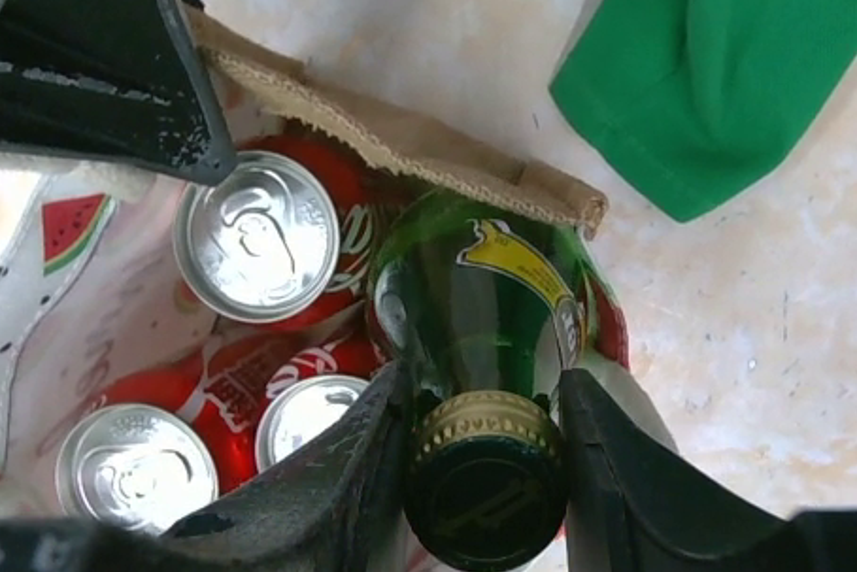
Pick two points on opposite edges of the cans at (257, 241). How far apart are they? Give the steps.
Real size ~ 5.4 cm
Opposite edges: (191, 290), (325, 192)
Size in the image = sqrt((325 - 191)**2 + (290 - 192)**2) = 166 px
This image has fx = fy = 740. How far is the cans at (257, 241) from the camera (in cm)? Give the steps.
Distance from the camera = focal length * real size / size in the image = 740 * 5.4 / 166 = 24.1 cm
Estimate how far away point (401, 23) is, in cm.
33.8
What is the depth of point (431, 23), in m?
0.338
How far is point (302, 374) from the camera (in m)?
0.243
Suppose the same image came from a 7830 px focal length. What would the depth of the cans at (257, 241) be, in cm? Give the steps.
Distance from the camera = focal length * real size / size in the image = 7830 * 5.4 / 166 = 254.7 cm
